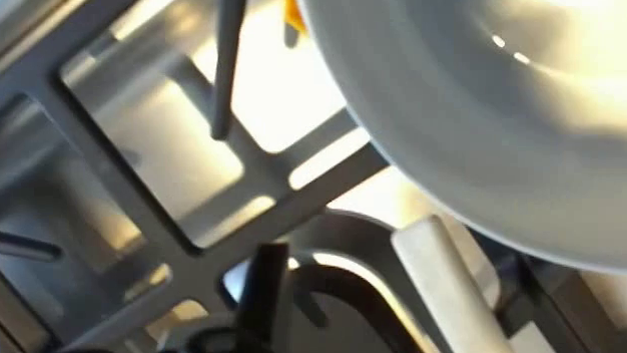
### please estimate depth for the pale handle at (467, 316)
I need it in millimeters. No need to be exact.
279 millimeters

### Is the surface at (210, 309) more distant from the camera than 160 millimeters?
Yes

### Quick one: the surface at (400, 323) nearer the lens than the surface at (484, 164)?
No

### Work out how far the surface at (210, 309) is from the pale handle at (467, 316). I need it in millimeters. No need to be exact.
101 millimeters

### Range to the surface at (320, 98) (millimeters)? No need to be exact.
317 millimeters

### Camera-wise, the surface at (518, 222) or the surface at (74, 292), which is closer?
The surface at (518, 222)

### Say how far the surface at (564, 24) is from the surface at (484, 164). I need it in millimeters. No need to be exact.
70 millimeters

